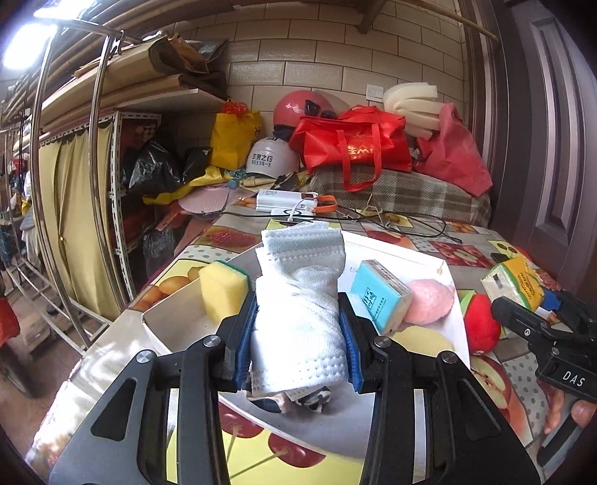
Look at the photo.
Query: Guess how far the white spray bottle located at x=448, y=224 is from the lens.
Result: I can't tell, because I don't see any white spray bottle.
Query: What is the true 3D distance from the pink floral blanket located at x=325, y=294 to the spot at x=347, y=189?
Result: I can't see the pink floral blanket here.
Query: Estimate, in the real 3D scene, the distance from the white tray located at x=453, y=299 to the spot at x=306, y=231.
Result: approximately 22 centimetres
